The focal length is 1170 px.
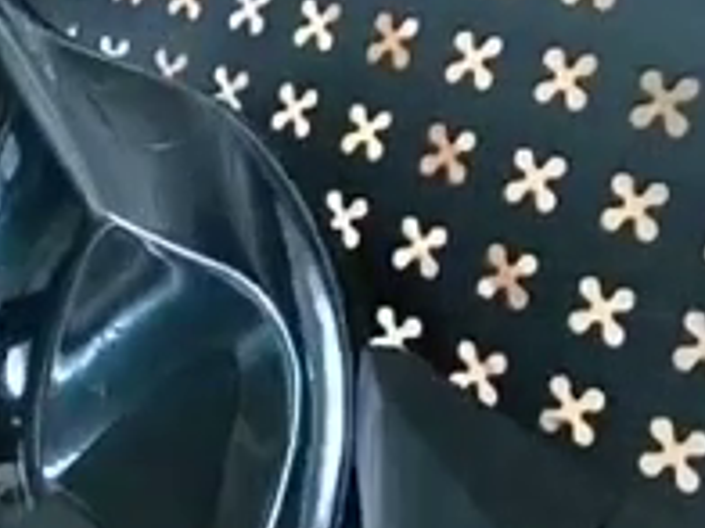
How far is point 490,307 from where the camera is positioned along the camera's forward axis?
134 millimetres

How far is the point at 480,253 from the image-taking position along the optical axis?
5.31 inches

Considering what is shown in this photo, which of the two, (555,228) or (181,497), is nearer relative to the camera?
(181,497)

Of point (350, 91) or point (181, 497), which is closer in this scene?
point (181, 497)

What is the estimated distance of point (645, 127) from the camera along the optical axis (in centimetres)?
12.6

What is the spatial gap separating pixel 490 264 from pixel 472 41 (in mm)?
26

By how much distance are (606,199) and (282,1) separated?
0.165 ft

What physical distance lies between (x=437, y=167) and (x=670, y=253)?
29 mm

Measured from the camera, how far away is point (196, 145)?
13.1cm

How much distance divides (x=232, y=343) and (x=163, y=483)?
0.06m

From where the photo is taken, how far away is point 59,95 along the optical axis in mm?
137

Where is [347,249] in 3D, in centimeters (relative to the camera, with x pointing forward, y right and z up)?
(14.4, -0.1, 0.2)

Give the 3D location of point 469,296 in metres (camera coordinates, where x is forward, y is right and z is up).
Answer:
(0.135, 0.013, -0.004)

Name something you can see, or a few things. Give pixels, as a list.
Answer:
- glossy black rounded plate [77,393]

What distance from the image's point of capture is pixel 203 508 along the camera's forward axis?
73 mm

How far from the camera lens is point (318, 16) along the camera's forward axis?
0.485 feet

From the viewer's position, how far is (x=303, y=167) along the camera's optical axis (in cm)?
14.8
